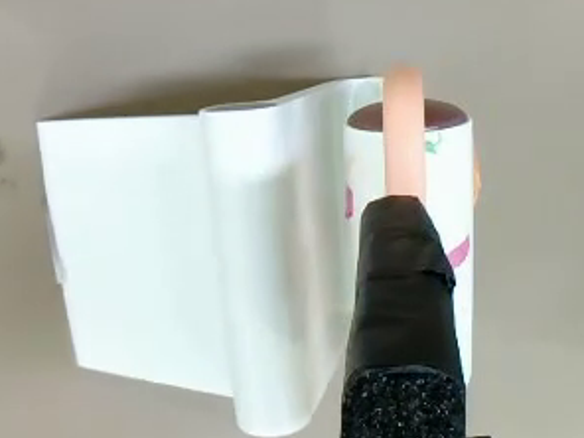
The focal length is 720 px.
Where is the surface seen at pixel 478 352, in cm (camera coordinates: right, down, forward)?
(9.7, 6.9, 36.0)

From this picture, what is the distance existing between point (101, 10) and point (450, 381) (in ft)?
0.72

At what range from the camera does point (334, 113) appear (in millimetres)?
251

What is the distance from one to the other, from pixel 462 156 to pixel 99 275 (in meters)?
0.14

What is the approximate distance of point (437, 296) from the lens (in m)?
0.12

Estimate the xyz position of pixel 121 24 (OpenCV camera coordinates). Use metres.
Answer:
(-0.067, -0.076, 0.268)

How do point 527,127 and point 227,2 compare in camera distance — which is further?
point 527,127

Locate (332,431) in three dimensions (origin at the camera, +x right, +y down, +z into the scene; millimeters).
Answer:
(19, 104, 340)

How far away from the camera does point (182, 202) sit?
0.24 metres

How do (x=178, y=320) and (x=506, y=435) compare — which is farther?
(x=506, y=435)

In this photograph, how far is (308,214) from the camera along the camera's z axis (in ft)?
0.73

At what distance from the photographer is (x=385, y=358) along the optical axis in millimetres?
105

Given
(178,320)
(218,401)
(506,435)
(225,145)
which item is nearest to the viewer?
(225,145)

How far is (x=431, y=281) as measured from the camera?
13.1 cm

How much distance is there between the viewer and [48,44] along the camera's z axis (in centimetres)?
26.1

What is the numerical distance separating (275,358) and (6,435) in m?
0.14

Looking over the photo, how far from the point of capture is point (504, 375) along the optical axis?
14.58 inches

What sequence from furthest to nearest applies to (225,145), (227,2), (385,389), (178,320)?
(227,2), (178,320), (225,145), (385,389)

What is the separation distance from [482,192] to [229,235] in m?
0.17

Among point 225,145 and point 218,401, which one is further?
point 218,401

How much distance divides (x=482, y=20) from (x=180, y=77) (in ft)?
0.47

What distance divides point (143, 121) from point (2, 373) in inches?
5.03

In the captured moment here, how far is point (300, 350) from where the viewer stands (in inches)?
8.90
